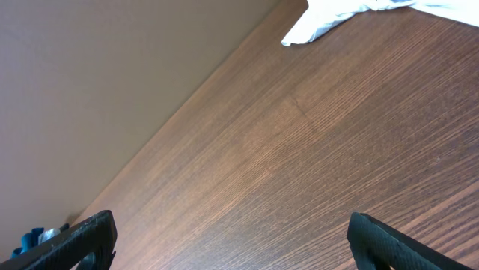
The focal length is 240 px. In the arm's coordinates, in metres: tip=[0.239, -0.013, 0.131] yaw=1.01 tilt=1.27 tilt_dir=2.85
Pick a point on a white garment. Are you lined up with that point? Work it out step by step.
White garment: at (328, 12)
Where the gripper would land if lowered straight down: below the image
Error right in the image ≈ 0.069 m
Error up in the image ≈ 0.351 m
Image right, in the arm's axes = (cos(yaw), sin(yaw)) = (cos(1.01), sin(1.01)) = (0.532, 0.847)
Image up, in the arm's axes = (-sin(yaw), cos(yaw)) = (-0.847, 0.532)
Move = error right * image right + error up * image up = 0.069 * (0.532, 0.847) + 0.351 * (-0.847, 0.532) = (-0.261, 0.245) m
New position = tip + move = (0.239, -0.013) + (-0.261, 0.245) = (-0.022, 0.232) m
Length of the move = sqrt((-0.261)^2 + 0.245^2) = 0.358 m
Lined up (within 0.02 m)? 0.358 >= 0.02, so no
